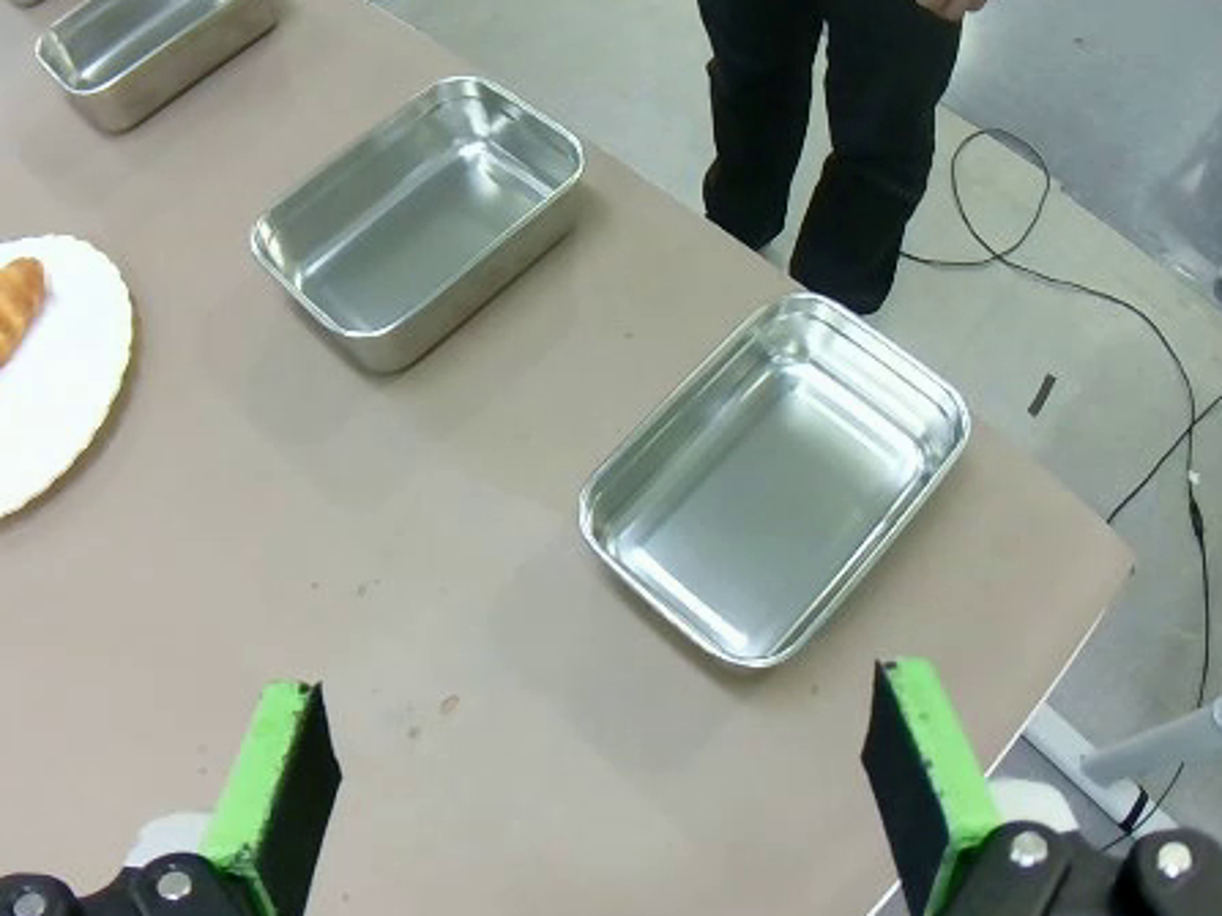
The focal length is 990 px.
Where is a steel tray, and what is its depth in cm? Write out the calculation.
Pixel: (794, 458)
Endpoints: (659, 613), (879, 337)
Size in pixels = √((879 - 659)² + (613 - 337)²) = 353 px
Real size ≈ 18.3 cm
Distance = focal length × real size / size in pixels = 990 × 18.3 / 353 = 51.3 cm
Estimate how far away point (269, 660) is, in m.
0.501
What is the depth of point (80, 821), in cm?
46.4
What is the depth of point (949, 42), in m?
1.002
